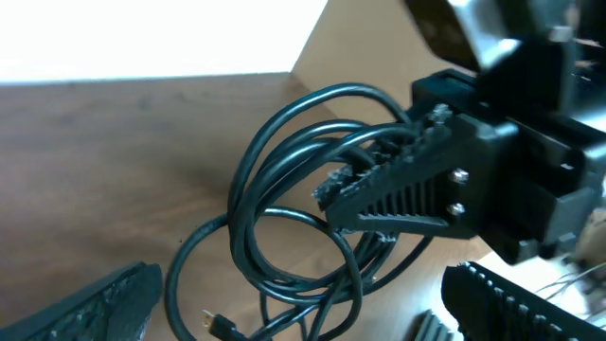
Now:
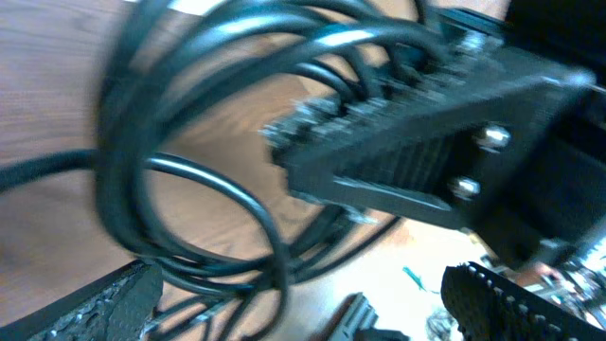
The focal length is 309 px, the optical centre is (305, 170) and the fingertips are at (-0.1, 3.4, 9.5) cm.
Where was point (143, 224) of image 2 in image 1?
[254, 260]
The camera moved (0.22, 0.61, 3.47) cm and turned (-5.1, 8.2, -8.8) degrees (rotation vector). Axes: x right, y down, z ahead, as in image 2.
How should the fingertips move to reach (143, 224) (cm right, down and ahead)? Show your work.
Same point in image 1: (254, 260)
Lens distortion: small
With the camera's turn undone = (254, 260) rotated by (5.1, -8.2, 8.8) degrees = (197, 221)
Disparity in x = 197 - 143 = 54 px
Pixels from centre = 197 - 305 = -108 px
Depth = (focal length * move right - pixels from centre * move ahead) / disparity = (309 * 0.22 - (-108) * 3.47) / 54 = (67.98 - (-374.76)) / 54 = 442.74 / 54 = 8.2 cm
Right of the camera = (x - centre x) * depth / focal length = (143 - 305) * 8.2 / 309 = -4.3 cm
Down from the camera = (y - centre y) * depth / focal length = (224 - 170) * 8.2 / 309 = 1.4 cm
From the fingertips = (right, down, depth) - fingertips = (-4.3, 1.4, 8.2) - (-0.1, 3.4, 9.5) = (-4.2, -2.0, -1.3) cm
Between the fingers? no
